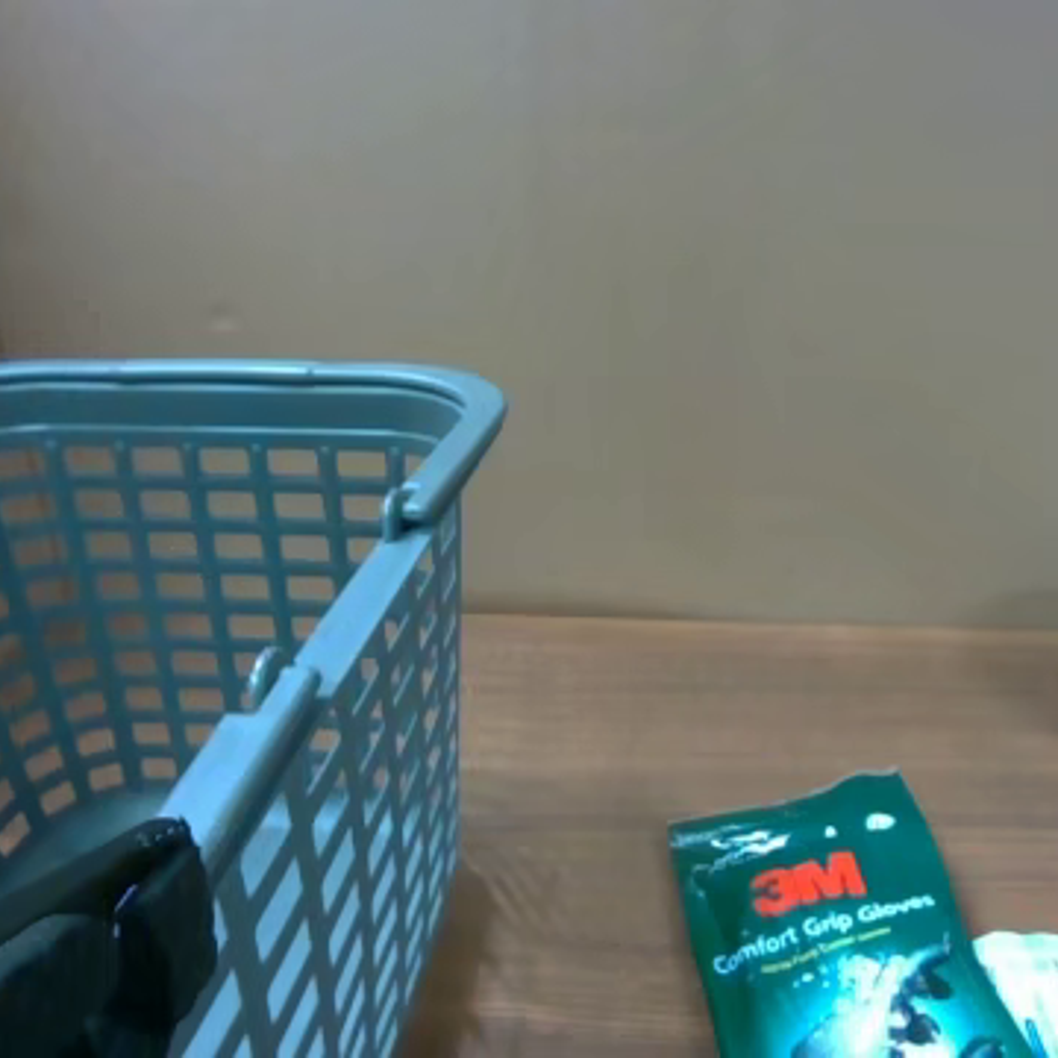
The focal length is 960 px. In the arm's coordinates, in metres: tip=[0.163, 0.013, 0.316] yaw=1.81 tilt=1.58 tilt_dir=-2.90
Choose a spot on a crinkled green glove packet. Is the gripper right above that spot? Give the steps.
Crinkled green glove packet: pixel (833, 953)
Spot straight below the gripper: below the picture
Offset right in the picture ~ 0.081 m
Offset up in the picture ~ 0.248 m
Picture right, in the arm's axes = (cos(yaw), sin(yaw)) = (cos(1.81), sin(1.81)) = (-0.237, 0.972)
Picture up, in the arm's axes = (-sin(yaw), cos(yaw)) = (-0.972, -0.237)
Move = offset right * picture right + offset up * picture up = 0.081 * (-0.237, 0.972) + 0.248 * (-0.972, -0.237) = (-0.260, 0.020) m
Goal = tip + move = (0.163, 0.013) + (-0.260, 0.020) = (-0.097, 0.033) m
Distance to move = sqrt((-0.260)**2 + 0.020**2) = 0.261 m
Lined up (within 0.02 m)? 0.261 >= 0.02, so no
